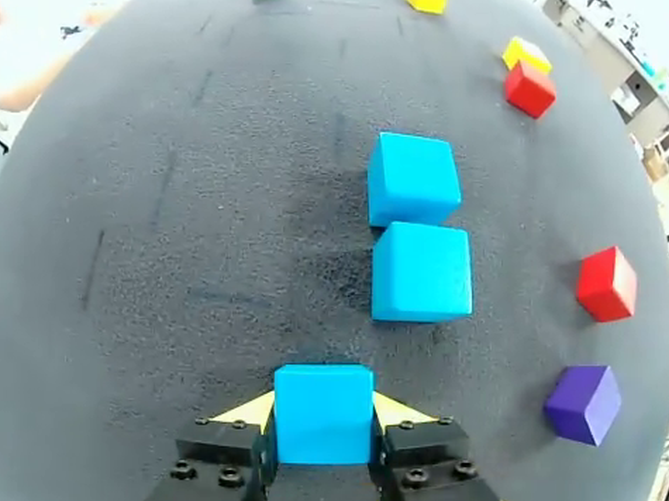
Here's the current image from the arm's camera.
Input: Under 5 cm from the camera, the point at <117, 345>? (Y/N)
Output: N
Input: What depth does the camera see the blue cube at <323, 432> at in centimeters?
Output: 7.9
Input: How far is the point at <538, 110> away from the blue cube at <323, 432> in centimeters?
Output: 24.5
